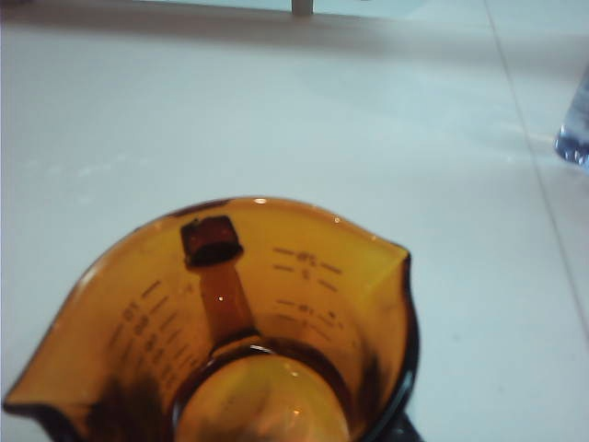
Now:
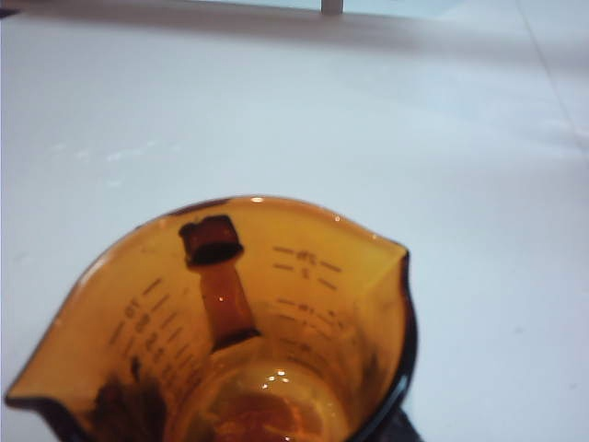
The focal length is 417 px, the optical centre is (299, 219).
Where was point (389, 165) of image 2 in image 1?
[355, 175]
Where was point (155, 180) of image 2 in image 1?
[129, 195]
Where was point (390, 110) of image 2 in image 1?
[358, 119]
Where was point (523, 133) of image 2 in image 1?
[482, 139]
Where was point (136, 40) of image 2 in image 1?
[109, 47]
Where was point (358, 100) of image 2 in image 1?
[327, 109]
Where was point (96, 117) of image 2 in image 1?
[69, 131]
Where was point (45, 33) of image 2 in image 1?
[17, 41]
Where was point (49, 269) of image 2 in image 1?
[26, 290]
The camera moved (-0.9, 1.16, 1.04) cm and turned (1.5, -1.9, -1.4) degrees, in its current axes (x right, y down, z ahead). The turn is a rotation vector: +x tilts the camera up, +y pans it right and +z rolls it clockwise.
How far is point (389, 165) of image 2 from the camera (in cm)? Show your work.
Same point in image 1: (355, 175)
Lens distortion: small
Without the rotation = (355, 175) rotated by (-1.5, 1.9, 1.4) degrees = (370, 187)
Disparity in y = 187 - 165 = 22 px
Pixels from centre = 187 - 219 = -32 px
Depth = (focal length * move down - pixels from centre * move ahead) / disparity = (417 * 1.16 - (-32) * 1.04) / 22 = (483.72 - (-33.28)) / 22 = 517 / 22 = 23.5 cm
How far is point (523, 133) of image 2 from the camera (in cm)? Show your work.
Same point in image 1: (482, 139)
Lens distortion: small
Without the rotation = (482, 139) rotated by (-1.5, 1.9, 1.4) degrees = (500, 154)
Disparity in x = 500 - 523 = -23 px
Pixels from centre = 500 - 299 = 201 px
Depth = (focal length * move right - pixels from centre * move ahead) / disparity = (417 * (-0.9) - 201 * 1.04) / (-23) = (-375.3 - 209.04) / (-23) = -584.34 / (-23) = 25.4 cm
